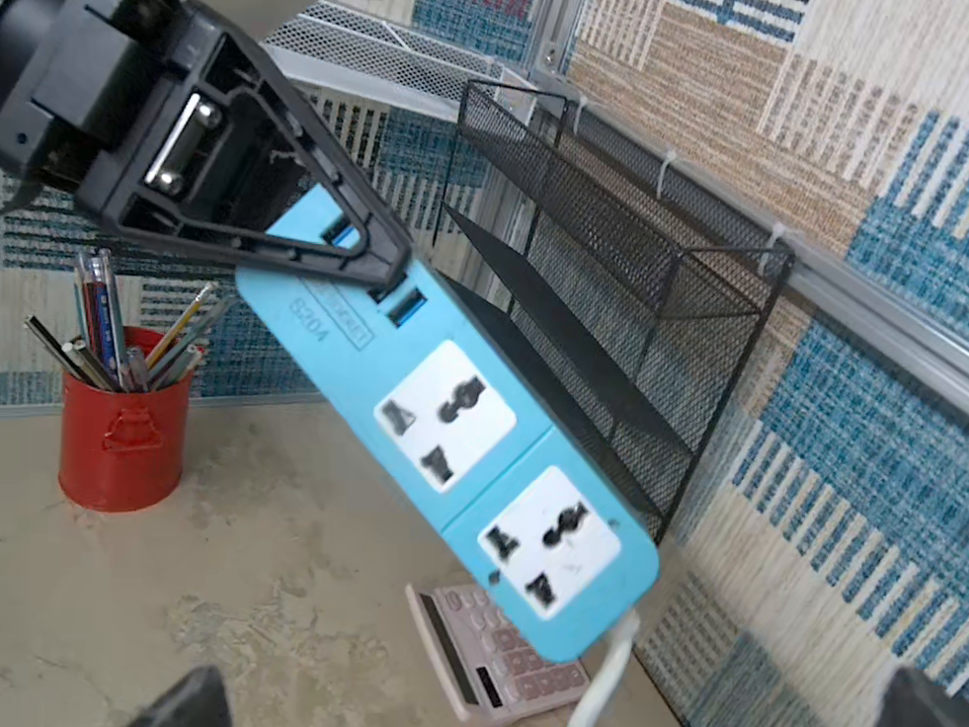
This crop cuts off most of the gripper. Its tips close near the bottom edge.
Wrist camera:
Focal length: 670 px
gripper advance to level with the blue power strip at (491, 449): 109mm
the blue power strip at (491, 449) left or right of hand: Left
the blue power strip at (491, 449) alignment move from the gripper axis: Left: 22mm, then down: 34mm
